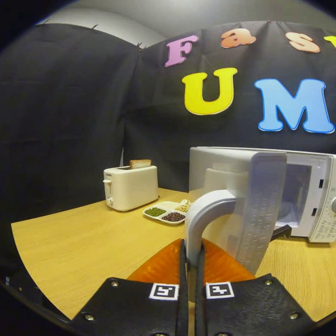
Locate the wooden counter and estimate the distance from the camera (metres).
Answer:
(86, 245), 0.340 metres

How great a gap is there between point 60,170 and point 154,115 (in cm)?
62.7

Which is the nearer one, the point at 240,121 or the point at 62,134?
the point at 240,121

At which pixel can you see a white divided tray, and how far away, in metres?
(166, 209), 0.559 metres

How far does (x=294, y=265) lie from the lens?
196 mm

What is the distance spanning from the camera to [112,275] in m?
0.24

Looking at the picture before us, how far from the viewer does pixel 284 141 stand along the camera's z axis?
0.52 meters

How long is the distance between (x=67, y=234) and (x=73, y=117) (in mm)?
700

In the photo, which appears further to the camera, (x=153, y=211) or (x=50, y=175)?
(x=50, y=175)

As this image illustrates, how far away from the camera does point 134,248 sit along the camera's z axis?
0.34 metres

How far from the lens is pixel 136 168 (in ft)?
2.02

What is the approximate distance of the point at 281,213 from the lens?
36.4 centimetres

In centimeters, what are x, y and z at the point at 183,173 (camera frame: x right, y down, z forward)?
(7.7, 3.1, 83.5)

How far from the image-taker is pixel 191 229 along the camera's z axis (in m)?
0.11

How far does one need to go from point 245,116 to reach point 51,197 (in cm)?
104.7

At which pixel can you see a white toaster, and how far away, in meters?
[130, 188], 0.571 meters

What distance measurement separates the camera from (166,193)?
81.2cm

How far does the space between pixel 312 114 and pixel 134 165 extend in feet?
2.44

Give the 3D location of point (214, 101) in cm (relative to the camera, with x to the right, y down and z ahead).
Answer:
(21.0, -36.1, 69.6)

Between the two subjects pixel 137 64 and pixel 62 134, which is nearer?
pixel 62 134
